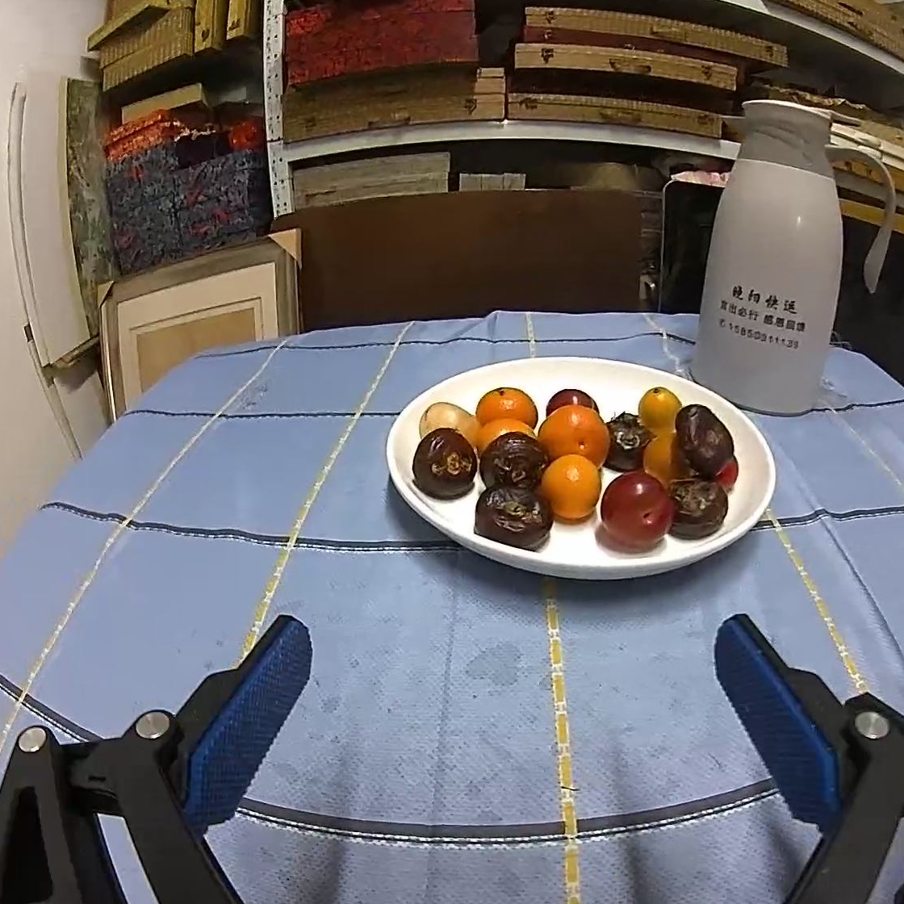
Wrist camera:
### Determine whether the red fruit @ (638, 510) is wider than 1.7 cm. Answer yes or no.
yes

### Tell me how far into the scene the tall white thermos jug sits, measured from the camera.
36.3 cm

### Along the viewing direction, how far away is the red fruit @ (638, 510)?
25.4 cm

